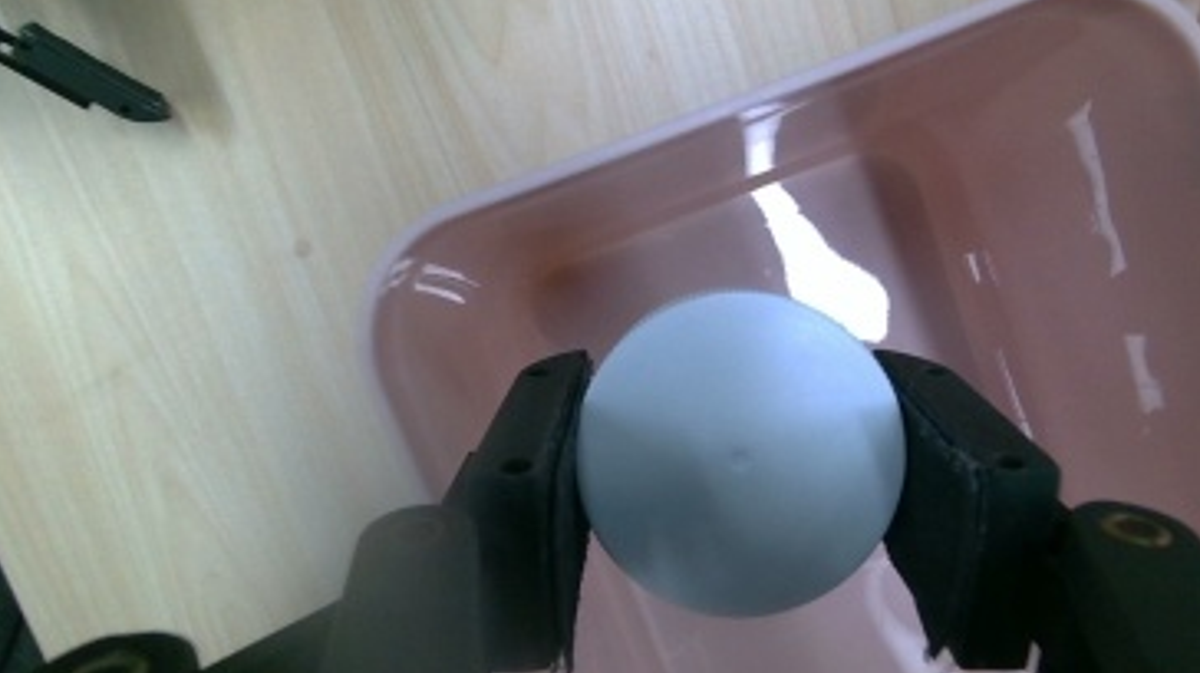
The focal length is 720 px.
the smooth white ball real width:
4 centimetres
